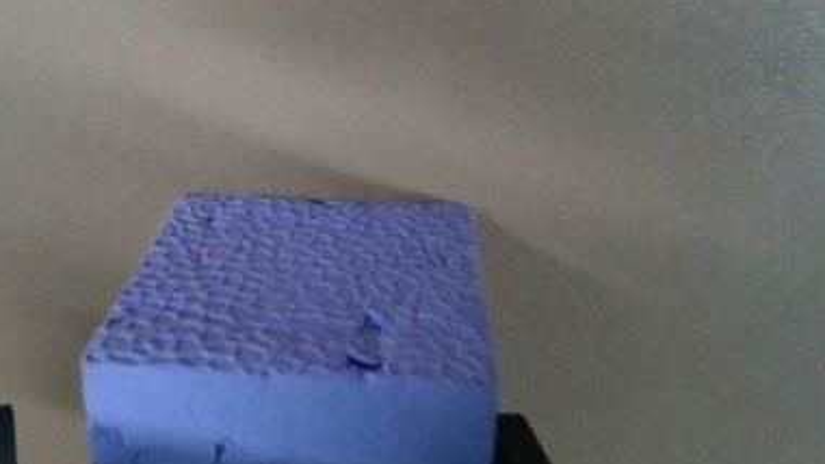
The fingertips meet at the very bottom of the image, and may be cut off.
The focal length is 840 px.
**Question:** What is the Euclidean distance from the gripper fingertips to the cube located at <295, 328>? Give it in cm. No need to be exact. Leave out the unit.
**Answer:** 5

